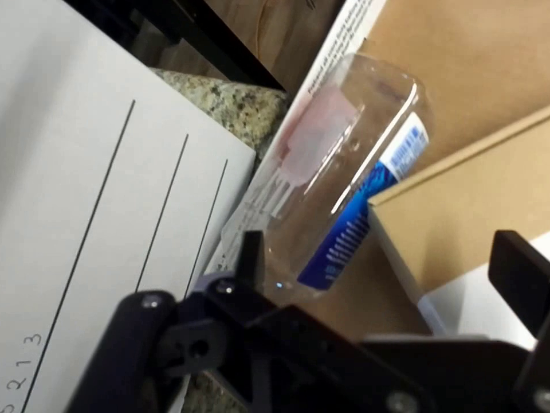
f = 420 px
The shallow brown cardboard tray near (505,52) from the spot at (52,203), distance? about 261 mm
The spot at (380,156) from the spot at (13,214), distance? about 163 mm
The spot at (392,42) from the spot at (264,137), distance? about 112 mm
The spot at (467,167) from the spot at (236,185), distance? about 155 mm
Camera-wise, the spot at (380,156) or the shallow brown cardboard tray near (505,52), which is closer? the spot at (380,156)
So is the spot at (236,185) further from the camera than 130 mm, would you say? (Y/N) Y
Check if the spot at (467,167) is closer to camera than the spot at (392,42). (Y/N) Y
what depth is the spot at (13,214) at about 174 mm
